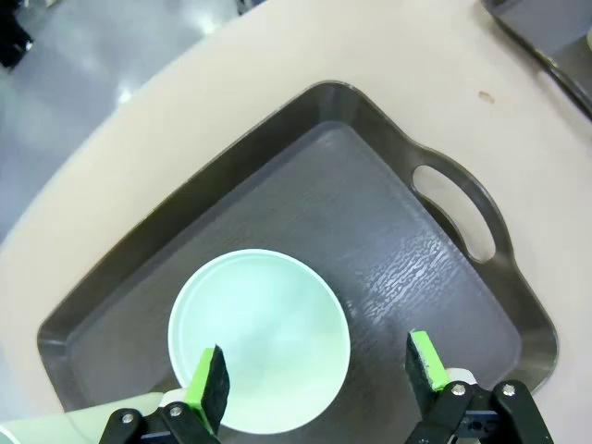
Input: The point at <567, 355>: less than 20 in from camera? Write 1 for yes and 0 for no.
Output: 1
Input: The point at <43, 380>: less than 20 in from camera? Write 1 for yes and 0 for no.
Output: 1
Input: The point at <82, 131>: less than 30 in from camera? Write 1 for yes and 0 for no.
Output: 0
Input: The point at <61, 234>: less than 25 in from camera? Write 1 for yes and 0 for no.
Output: 1
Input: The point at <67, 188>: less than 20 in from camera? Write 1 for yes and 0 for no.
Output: 1
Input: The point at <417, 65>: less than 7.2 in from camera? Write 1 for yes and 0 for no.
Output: 0
